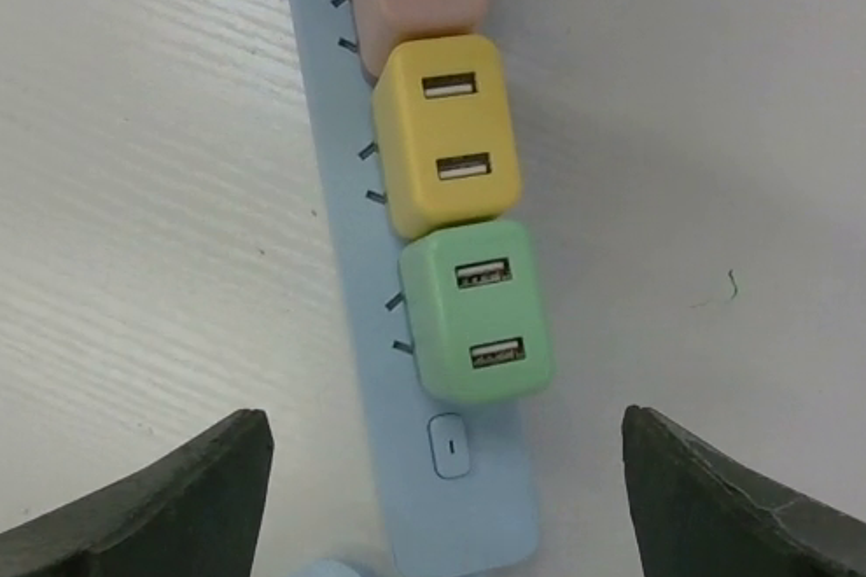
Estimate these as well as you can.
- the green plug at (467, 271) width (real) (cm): 3.1
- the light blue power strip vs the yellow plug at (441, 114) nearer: yellow plug
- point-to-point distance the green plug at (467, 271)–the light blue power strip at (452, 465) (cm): 6.7
